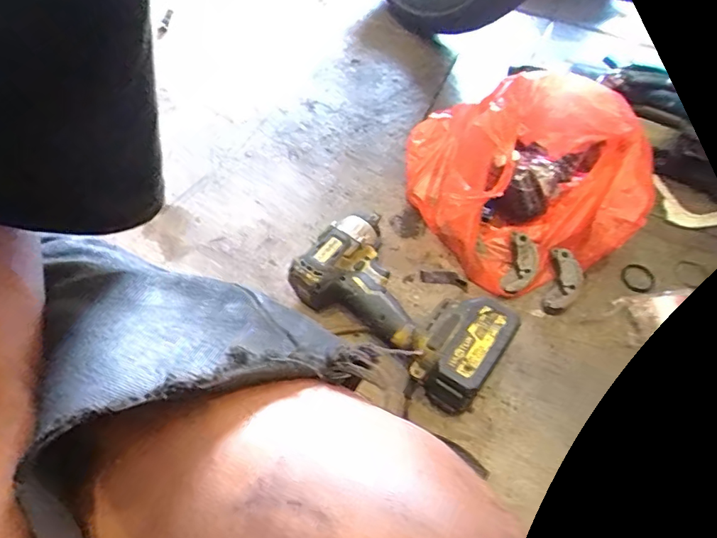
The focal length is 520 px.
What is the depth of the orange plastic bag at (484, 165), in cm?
70.7
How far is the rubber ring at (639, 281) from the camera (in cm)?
68.7
